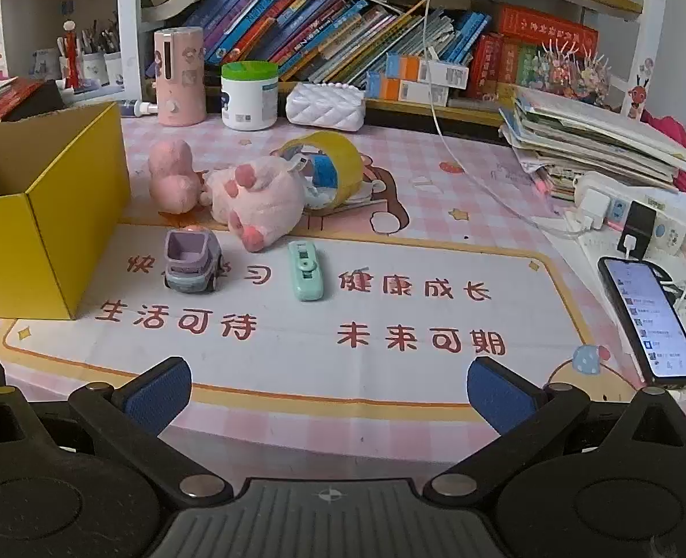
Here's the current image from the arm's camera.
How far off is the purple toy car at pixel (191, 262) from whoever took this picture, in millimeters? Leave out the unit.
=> 330
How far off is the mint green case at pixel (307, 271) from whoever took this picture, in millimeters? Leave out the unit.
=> 368
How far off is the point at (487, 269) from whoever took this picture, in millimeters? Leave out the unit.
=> 422
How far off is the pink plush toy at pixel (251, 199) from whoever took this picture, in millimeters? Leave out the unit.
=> 385
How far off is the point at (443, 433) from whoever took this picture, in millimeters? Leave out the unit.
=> 274
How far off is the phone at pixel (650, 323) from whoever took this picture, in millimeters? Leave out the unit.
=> 337
